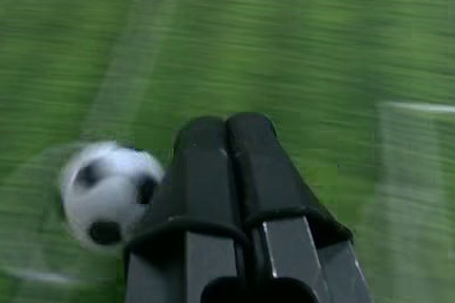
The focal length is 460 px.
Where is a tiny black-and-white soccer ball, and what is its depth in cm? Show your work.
Position in the image: (108, 192)
Edge pixels: (76, 239), (126, 148)
Apparent size = √((126 − 76)² + (239 − 148)²) = 104 px
Real size ≈ 2.3 cm
Depth = focal length × real size ÷ apparent size = 460 × 2.3 ÷ 104 = 10.2 cm
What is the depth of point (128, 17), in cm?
15.0
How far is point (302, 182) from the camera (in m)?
0.08
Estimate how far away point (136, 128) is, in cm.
12.1
